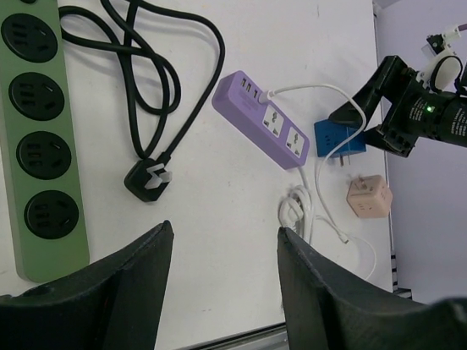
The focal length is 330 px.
If the camera were pointing due north, would the bright blue boxy plug be east or west of the purple power strip?
Answer: East
Looking at this photo, which side of the purple power strip holds the bright blue boxy plug, left or right?
Answer: Right
